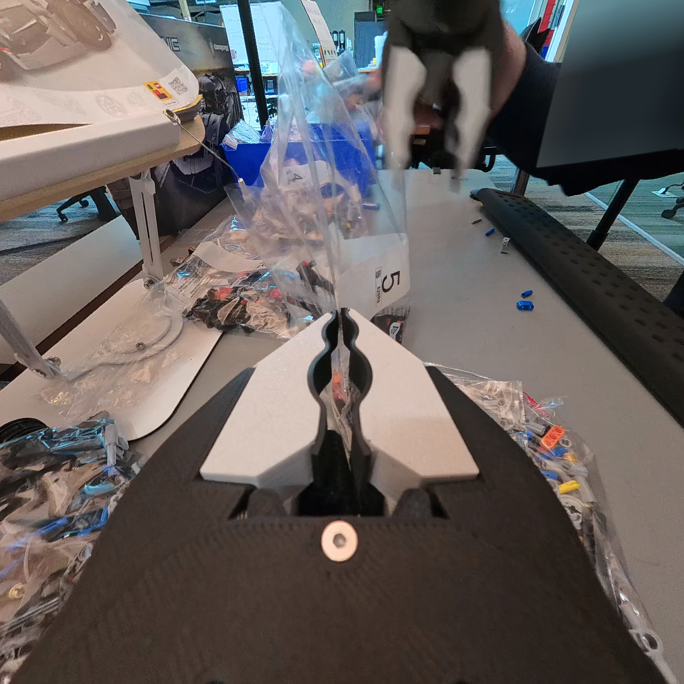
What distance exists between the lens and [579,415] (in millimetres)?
227

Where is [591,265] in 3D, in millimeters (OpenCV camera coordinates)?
(304, -93, 349)

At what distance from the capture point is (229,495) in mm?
60

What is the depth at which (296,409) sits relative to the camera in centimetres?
7.9

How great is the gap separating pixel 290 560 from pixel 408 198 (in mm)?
649

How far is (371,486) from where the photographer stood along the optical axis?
0.19m

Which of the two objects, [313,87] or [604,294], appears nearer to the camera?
[313,87]

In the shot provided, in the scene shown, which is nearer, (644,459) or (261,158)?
(644,459)

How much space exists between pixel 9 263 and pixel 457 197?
282.9cm

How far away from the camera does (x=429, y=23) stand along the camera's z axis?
0.22 m

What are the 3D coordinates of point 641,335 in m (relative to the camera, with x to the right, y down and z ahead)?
(0.266, -0.006, 0.255)

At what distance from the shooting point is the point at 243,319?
1.008ft

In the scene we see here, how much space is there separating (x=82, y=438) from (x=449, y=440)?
25.1cm

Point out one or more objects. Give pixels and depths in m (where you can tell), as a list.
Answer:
- clear parts bag [325,177]
- grey counter [462,296]: 0.343 m

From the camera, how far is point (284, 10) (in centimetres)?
12.8

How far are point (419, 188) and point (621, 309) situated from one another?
47.3 centimetres

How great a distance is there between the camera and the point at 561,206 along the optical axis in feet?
7.63

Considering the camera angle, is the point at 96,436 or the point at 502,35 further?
the point at 502,35
